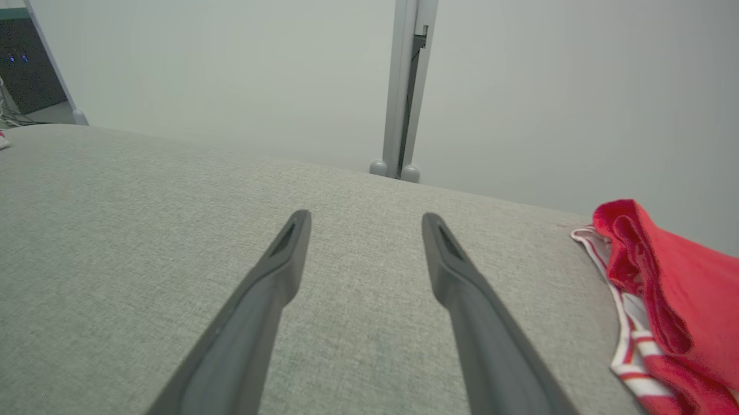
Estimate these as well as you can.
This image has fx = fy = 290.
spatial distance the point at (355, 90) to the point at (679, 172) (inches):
24
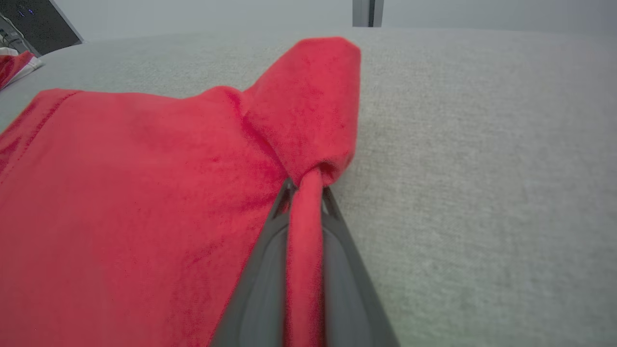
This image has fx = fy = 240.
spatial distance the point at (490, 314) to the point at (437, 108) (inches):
5
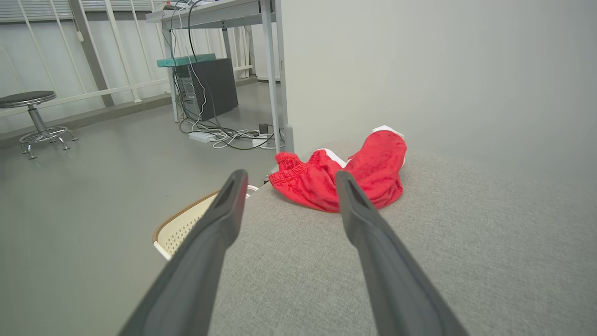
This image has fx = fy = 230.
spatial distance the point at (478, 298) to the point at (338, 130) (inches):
30
